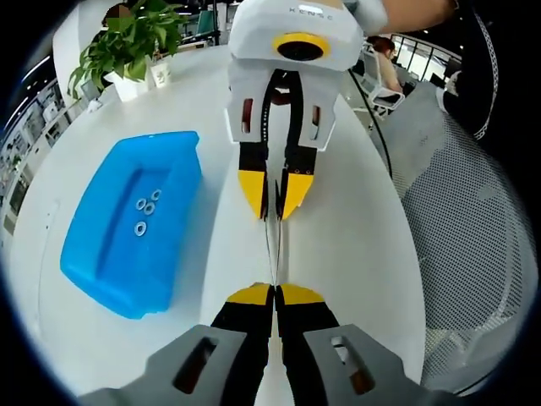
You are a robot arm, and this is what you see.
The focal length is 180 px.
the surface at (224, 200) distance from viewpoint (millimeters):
175
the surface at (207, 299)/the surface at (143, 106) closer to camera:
surface at (207, 299)
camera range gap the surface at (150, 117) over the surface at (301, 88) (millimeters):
161
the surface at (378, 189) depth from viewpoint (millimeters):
201
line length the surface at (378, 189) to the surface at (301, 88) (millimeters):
160
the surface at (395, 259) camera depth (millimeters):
150
